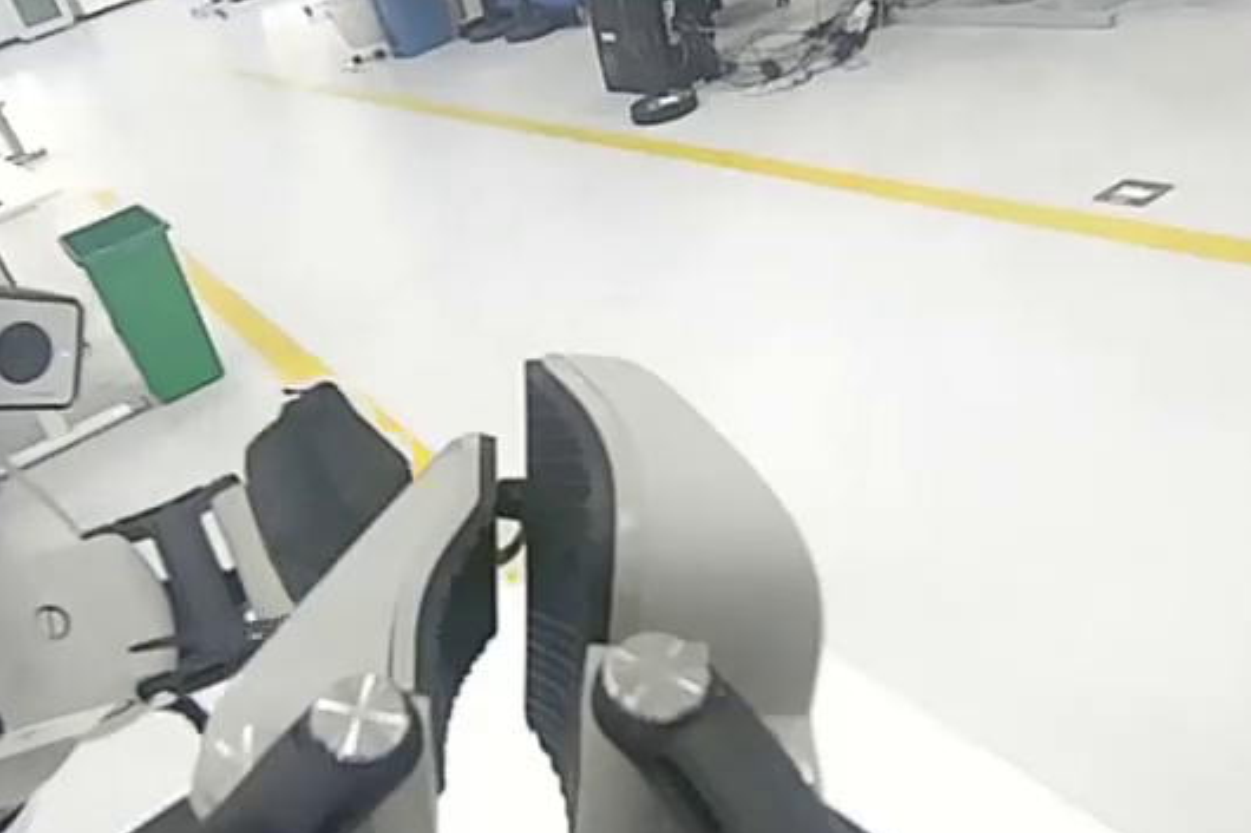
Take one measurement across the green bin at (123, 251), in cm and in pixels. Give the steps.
True size ≈ 51.5 cm
Edges: (102, 217), (204, 384)
Size in pixels = sqrt((204 - 102)^2 + (384 - 217)^2) = 196 px
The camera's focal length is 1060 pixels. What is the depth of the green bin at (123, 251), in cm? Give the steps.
Distance from the camera = focal length * true size / size in pixels = 1060 * 51.5 / 196 = 278.5 cm
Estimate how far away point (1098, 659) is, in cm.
138.0
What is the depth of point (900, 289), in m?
2.320
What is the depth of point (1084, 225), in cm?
232.7
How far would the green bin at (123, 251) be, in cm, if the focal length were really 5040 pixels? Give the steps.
Distance from the camera = focal length * true size / size in pixels = 5040 * 51.5 / 196 = 1324.3 cm
